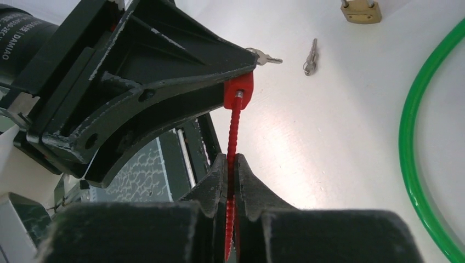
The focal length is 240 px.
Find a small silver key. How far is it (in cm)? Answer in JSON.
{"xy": [310, 63], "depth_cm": 30.4}
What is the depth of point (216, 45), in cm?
15.3
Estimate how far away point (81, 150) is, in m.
0.097
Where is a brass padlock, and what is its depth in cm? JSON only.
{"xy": [361, 10], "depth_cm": 25.2}
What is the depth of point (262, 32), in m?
0.365
